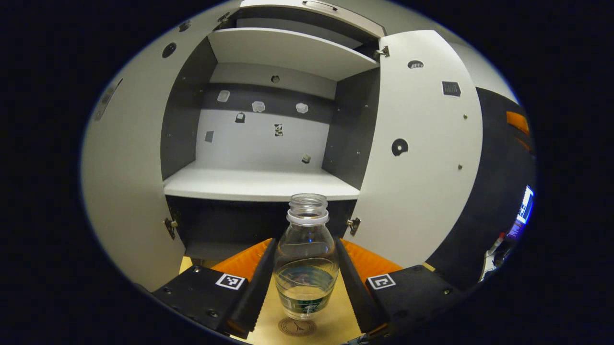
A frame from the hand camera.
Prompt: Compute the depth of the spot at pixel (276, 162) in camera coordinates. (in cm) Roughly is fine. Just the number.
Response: 54

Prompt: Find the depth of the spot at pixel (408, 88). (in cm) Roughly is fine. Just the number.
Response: 22

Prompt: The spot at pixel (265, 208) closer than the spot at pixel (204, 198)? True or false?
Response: false

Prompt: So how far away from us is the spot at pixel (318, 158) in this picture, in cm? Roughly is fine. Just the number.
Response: 59

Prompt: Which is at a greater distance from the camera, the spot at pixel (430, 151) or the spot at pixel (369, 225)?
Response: spot at pixel (369, 225)

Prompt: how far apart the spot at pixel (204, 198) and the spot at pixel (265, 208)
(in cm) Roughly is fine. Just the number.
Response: 31

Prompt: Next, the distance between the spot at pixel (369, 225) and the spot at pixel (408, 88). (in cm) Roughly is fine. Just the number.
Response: 36

